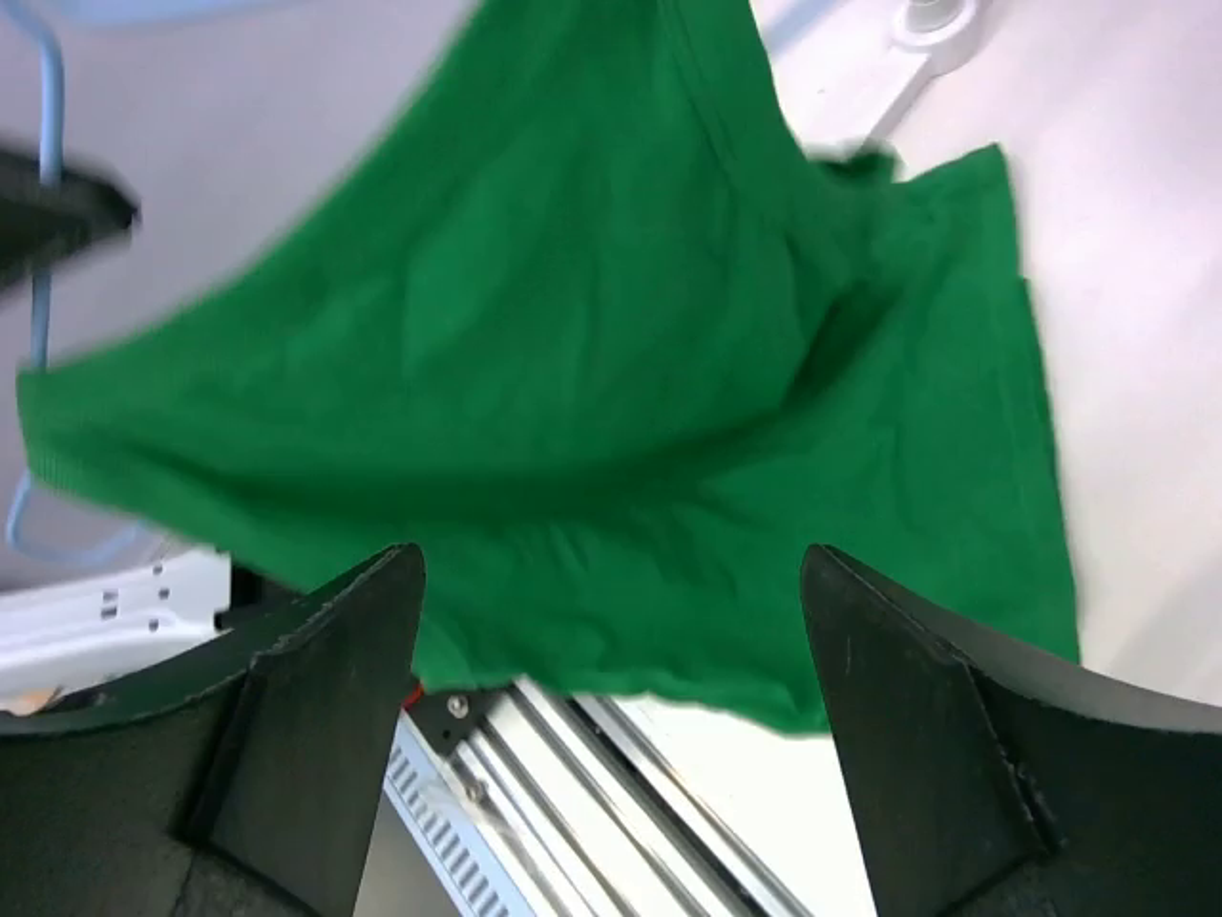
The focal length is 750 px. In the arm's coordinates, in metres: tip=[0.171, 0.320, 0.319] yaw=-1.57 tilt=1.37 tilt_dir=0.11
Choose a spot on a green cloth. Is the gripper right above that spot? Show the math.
Green cloth: at (613, 352)
Going straight down, the gripper lands at: (879, 738)
Offset right in the image ≈ -0.043 m
Offset up in the image ≈ 0.119 m
Image right, in the arm's axes = (cos(yaw), sin(yaw)) = (cos(-1.57), sin(-1.57)) = (0.001, -1.000)
Image up, in the arm's axes = (-sin(yaw), cos(yaw)) = (1.000, 0.001)
Move = offset right × image right + offset up × image up = -0.043 × (0.001, -1.000) + 0.119 × (1.000, 0.001) = (0.119, 0.043) m
Target = tip + move = (0.171, 0.320) + (0.119, 0.043) = (0.290, 0.363) m
Distance to move = √(0.119² + 0.043²) = 0.127 m
Lined up (within 0.02 m)? 0.127 ≥ 0.02, so no
